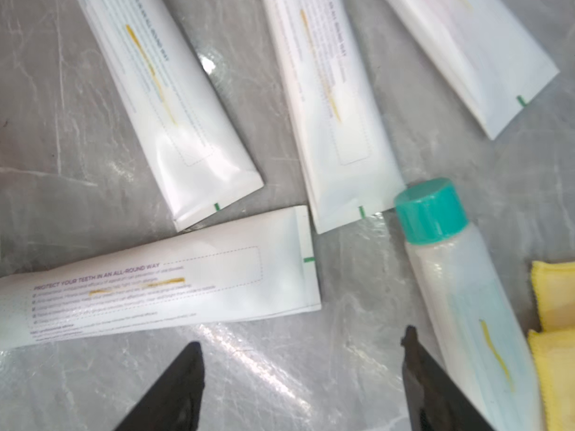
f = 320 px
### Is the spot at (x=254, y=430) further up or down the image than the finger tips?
down

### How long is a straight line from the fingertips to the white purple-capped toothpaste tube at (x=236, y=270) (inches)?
2.8 inches

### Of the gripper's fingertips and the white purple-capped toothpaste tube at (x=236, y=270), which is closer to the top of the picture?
the white purple-capped toothpaste tube at (x=236, y=270)

